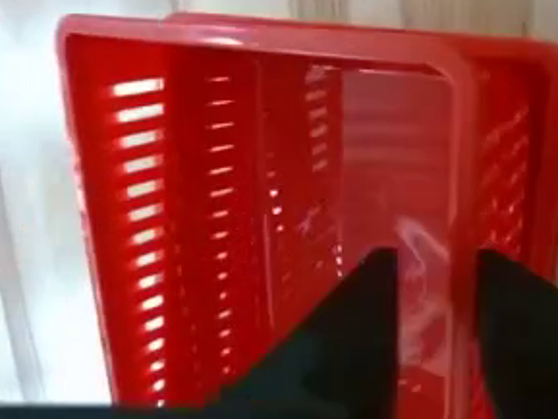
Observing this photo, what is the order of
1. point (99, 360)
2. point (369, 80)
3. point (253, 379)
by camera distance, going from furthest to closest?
point (99, 360)
point (369, 80)
point (253, 379)

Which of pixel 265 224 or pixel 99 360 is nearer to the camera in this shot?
pixel 265 224

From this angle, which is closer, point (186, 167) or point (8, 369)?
point (186, 167)

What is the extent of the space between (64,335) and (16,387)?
0.210ft

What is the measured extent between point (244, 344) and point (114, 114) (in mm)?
90

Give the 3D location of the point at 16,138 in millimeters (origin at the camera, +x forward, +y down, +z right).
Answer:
(340, -37, -131)

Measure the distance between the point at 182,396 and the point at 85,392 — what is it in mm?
169

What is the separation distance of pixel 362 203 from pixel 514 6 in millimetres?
77

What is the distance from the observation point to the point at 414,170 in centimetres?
17.5

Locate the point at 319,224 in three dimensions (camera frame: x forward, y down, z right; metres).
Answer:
(0.201, 0.005, 0.014)

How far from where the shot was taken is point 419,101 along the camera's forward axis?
0.553ft

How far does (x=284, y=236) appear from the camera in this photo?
0.209 meters

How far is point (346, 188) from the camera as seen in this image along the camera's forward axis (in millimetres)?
191

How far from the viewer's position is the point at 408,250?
7.15 inches

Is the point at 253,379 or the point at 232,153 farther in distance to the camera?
the point at 232,153

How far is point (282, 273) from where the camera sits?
0.707ft

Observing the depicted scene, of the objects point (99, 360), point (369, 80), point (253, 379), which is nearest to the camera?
point (253, 379)

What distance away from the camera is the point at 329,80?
184 mm

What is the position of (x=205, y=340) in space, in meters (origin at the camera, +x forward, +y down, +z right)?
(0.209, 0.041, -0.022)

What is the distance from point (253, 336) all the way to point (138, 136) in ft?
0.267

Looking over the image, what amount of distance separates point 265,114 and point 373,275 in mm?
112

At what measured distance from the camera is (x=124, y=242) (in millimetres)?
185

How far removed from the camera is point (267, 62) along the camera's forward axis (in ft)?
0.626
